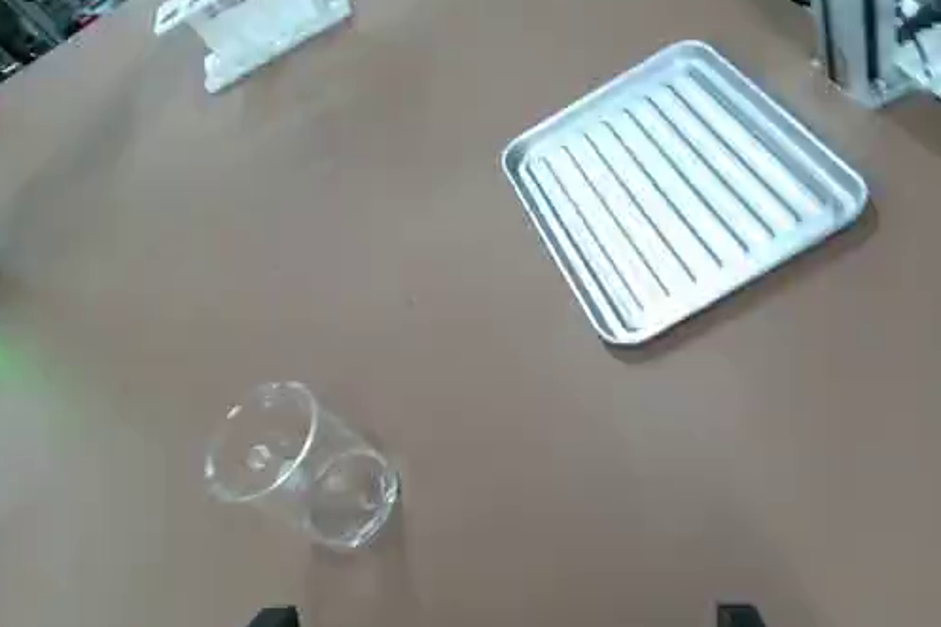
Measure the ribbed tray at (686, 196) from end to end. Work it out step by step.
Real size ≈ 20.3 cm
Edges: (551, 257), (792, 115)
Size in the image = sqrt((792 - 551)^2 + (257 - 115)^2) = 280 px
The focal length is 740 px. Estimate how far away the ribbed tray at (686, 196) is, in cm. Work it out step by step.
Distance = focal length * real size / size in the image = 740 * 20.3 / 280 = 53.6 cm
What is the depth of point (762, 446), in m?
0.411
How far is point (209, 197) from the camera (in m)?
0.817
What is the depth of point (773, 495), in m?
0.394
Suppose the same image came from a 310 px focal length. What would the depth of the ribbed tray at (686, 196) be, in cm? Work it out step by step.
Distance = focal length * real size / size in the image = 310 * 20.3 / 280 = 22.5 cm
